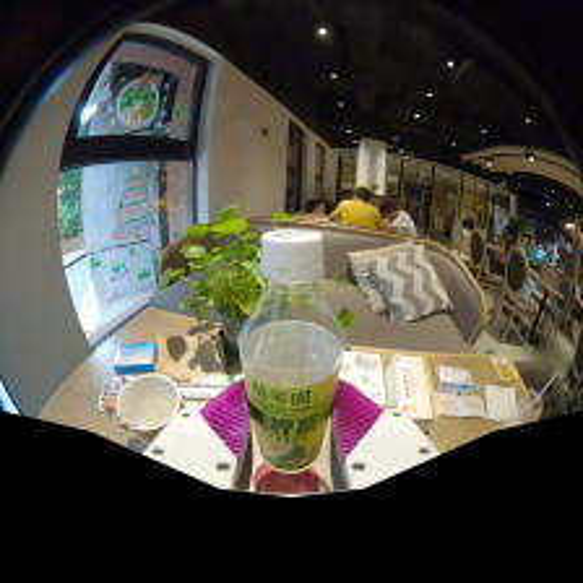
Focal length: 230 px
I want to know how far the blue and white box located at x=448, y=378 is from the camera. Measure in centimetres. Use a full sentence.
In this image, the depth of the blue and white box located at x=448, y=378 is roughly 37.1 centimetres.

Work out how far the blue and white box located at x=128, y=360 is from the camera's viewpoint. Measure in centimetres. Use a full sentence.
From the lens, the blue and white box located at x=128, y=360 is about 36.7 centimetres away.

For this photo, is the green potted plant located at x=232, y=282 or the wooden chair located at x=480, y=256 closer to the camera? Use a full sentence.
Of the wooden chair located at x=480, y=256 and the green potted plant located at x=232, y=282, the one nearer the lens is the green potted plant.

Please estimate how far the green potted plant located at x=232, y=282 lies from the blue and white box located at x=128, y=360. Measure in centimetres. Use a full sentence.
The distance separating the green potted plant located at x=232, y=282 and the blue and white box located at x=128, y=360 is roughly 29.3 centimetres.

